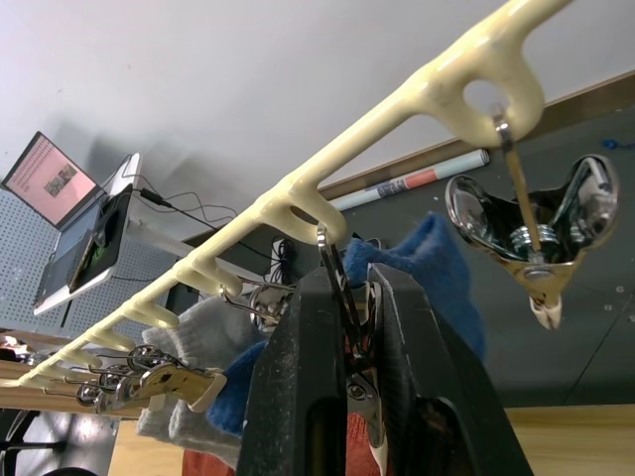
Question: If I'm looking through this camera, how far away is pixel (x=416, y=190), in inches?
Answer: 46.3 in

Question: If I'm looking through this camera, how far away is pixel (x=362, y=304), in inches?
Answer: 3.7 in

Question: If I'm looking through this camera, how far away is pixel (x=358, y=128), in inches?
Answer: 3.4 in

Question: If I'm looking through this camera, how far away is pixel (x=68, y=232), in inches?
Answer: 48.1 in

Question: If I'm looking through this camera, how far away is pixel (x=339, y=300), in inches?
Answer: 3.2 in

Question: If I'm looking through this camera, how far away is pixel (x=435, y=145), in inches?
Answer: 43.1 in

